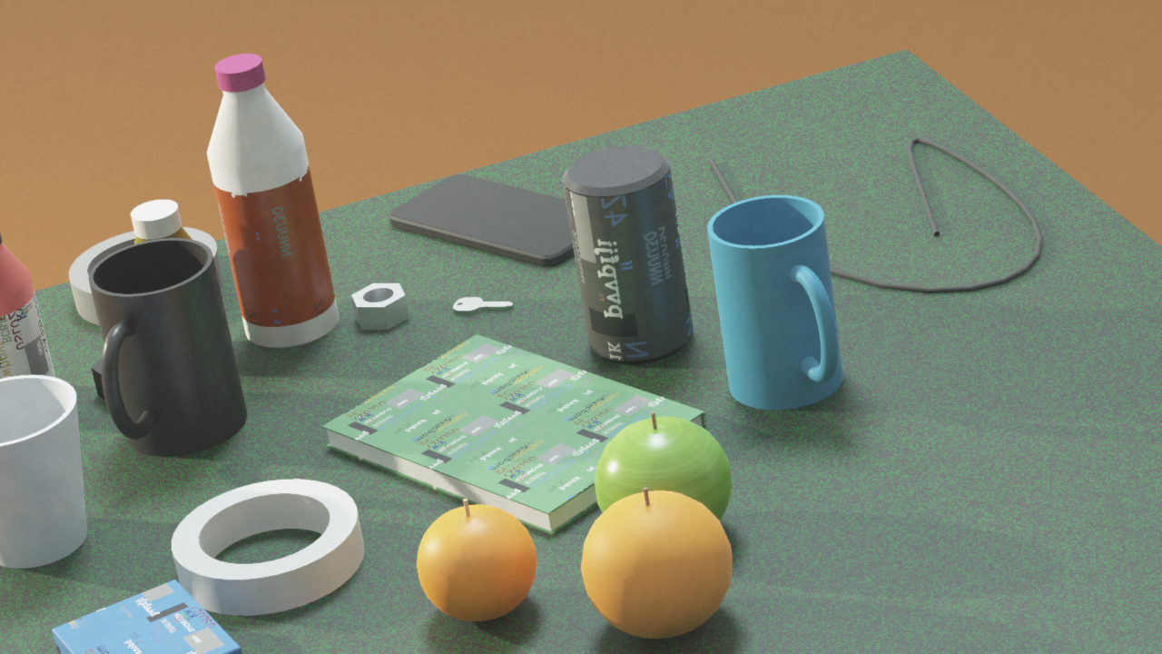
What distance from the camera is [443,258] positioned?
7.167ft

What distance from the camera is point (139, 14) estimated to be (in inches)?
192.31

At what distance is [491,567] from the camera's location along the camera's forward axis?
1.743m

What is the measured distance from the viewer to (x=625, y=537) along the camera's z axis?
1702mm

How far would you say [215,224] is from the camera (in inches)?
164.55

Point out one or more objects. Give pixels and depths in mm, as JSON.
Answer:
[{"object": "phone", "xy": [491, 219], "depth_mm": 2209}, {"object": "can", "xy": [628, 254], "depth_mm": 1973}]

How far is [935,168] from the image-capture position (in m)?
2.199

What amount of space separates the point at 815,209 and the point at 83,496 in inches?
18.22

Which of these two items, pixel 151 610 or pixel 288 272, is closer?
pixel 151 610

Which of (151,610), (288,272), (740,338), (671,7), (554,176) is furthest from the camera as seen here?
(671,7)

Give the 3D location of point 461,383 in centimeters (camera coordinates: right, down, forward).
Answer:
(-7.3, 3.5, 199.2)

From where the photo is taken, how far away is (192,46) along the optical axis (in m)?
4.740

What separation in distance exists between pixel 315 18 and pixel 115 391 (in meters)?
2.876

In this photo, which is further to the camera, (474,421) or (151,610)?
(474,421)

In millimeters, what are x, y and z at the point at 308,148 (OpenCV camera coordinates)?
(-365, -239, 4353)

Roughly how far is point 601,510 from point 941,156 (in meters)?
0.513

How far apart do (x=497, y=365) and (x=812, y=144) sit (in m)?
0.363

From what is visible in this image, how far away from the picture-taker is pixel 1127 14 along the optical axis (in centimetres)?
436.0
